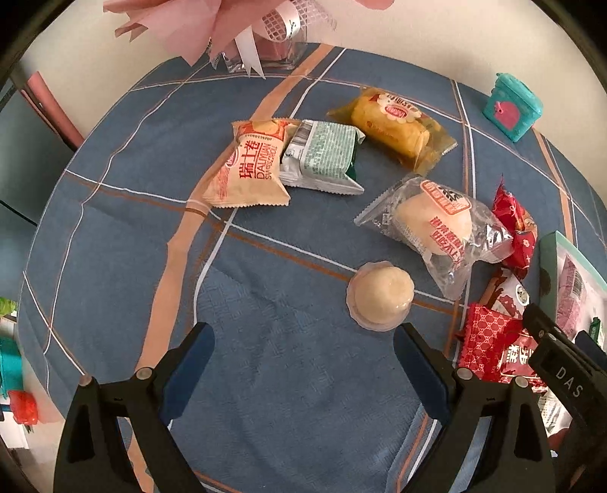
From where the picture was taken, the round jelly cup at pixel (380,294) is about 4.9 inches away.
The distance from the round jelly cup at pixel (380,294) to pixel (498,286) is 4.3 inches.
Between pixel (146,283) and pixel (246,416), the lens is nearest to pixel (246,416).
The range from the camera to pixel (189,406) is 5.3 inches.
The real-world distance between pixel (211,144) and pixel (486,154) is approximately 12.1 inches.
Along the camera's viewing axis, pixel (498,286) is 5.2 inches out.
